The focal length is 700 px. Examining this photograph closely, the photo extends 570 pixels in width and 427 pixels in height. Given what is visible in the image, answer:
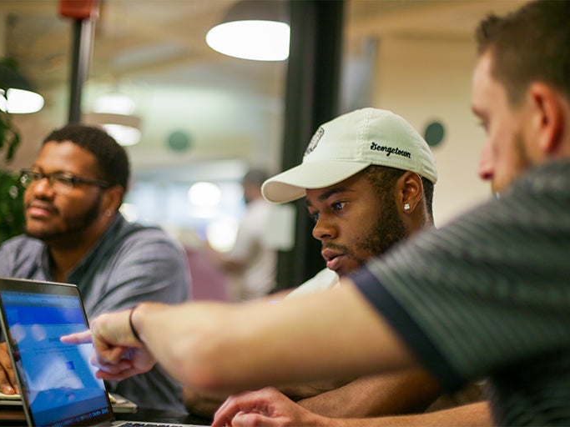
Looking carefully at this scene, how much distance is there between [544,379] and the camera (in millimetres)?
747

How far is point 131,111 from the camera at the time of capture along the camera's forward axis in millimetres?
6474

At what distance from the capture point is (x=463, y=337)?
0.70m

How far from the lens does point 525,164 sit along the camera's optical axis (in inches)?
32.5

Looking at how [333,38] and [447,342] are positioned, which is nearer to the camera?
[447,342]

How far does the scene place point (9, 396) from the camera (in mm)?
1403

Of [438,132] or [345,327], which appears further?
[438,132]

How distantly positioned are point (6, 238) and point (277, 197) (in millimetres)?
1771

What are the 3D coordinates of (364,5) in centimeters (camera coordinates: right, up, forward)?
(60, 157, 526)

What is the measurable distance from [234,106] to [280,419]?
8.04m

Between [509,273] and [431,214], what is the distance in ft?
3.43

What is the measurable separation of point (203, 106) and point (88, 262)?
7075 millimetres

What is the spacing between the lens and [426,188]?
1691 millimetres

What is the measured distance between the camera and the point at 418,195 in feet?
5.41

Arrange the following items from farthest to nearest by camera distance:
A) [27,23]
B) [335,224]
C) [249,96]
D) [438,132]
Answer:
[249,96] → [27,23] → [438,132] → [335,224]

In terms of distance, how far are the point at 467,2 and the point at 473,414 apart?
13.5 ft

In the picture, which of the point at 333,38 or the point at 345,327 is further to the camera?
the point at 333,38

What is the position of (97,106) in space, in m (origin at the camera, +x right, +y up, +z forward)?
(-1.68, 0.96, 6.28)

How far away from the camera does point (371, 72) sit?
19.2 feet

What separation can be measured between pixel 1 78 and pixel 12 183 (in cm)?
62

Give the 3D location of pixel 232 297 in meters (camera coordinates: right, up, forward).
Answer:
(-0.43, -0.69, 5.72)

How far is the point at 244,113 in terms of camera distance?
9.25 meters

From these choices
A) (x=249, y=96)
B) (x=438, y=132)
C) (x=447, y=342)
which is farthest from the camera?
(x=249, y=96)
